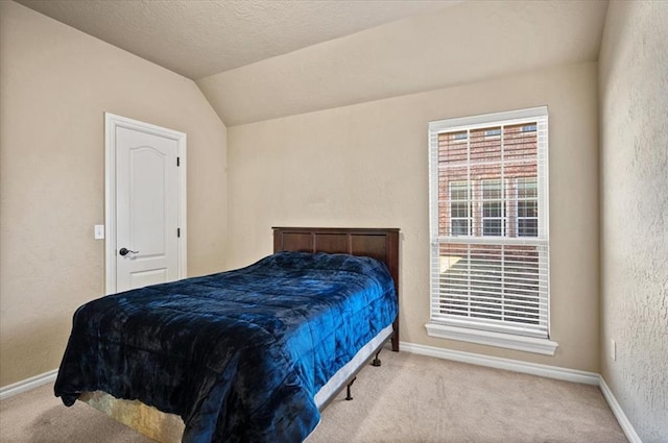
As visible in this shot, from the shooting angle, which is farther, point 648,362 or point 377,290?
point 377,290

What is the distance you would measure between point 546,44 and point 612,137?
2.88 feet

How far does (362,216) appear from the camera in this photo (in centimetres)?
349

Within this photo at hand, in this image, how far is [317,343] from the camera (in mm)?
1788

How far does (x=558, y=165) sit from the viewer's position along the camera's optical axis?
2662mm

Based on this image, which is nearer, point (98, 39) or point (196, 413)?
point (196, 413)

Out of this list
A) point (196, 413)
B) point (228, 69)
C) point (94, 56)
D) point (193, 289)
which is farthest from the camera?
point (228, 69)

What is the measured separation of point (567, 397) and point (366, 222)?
6.82ft

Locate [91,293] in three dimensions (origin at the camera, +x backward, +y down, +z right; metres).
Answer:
(-2.96, 0.62, -2.10)

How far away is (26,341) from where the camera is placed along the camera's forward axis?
2555 mm

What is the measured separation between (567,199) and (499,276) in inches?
31.3

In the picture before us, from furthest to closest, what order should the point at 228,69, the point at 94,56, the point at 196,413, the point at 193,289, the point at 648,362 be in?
the point at 228,69 > the point at 94,56 > the point at 193,289 > the point at 648,362 > the point at 196,413

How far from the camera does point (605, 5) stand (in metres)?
2.25

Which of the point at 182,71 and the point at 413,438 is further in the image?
the point at 182,71

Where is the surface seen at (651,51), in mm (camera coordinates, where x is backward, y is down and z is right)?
(-1614, -804, 1501)

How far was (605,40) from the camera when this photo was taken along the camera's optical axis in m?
2.33

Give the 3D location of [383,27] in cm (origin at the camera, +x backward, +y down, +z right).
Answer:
(-276, -157, 40)

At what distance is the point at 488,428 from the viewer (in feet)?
6.63

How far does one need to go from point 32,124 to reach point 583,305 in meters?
4.41

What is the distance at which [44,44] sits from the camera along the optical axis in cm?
265

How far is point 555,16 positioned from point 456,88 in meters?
0.84

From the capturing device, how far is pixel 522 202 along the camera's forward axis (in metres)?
2.81

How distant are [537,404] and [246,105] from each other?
3.86m
